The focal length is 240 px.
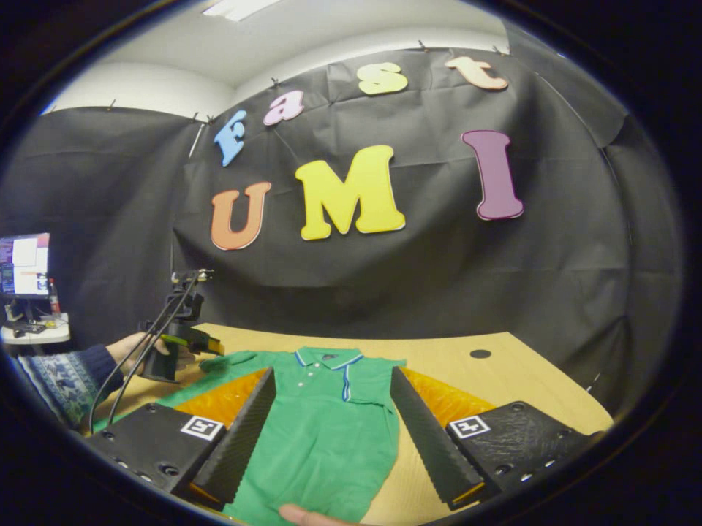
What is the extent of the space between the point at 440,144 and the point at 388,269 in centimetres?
46.0

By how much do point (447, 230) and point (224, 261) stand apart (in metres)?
0.80

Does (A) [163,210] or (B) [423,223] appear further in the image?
(A) [163,210]

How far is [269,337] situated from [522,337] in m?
0.80

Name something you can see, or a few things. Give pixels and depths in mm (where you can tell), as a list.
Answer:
- black cloth wall [557, 240]
- shirt [324, 432]: 260 mm
- lit monitor [23, 265]

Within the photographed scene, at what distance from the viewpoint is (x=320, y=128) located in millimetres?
744

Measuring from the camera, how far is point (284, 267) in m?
0.77

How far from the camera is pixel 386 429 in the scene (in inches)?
10.27

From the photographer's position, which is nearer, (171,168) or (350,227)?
(350,227)

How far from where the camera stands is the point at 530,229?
49.8 cm

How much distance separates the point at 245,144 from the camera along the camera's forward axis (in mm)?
898

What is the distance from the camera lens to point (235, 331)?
75.0cm

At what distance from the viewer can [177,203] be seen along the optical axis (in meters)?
0.92

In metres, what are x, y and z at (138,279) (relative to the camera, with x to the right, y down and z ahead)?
(-0.905, 0.072, 0.691)

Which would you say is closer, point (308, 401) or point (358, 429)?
point (358, 429)

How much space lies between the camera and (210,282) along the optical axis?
87.0 centimetres

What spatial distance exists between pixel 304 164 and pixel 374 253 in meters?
0.44

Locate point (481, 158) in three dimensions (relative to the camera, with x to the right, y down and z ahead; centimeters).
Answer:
(37.4, -33.2, 52.4)
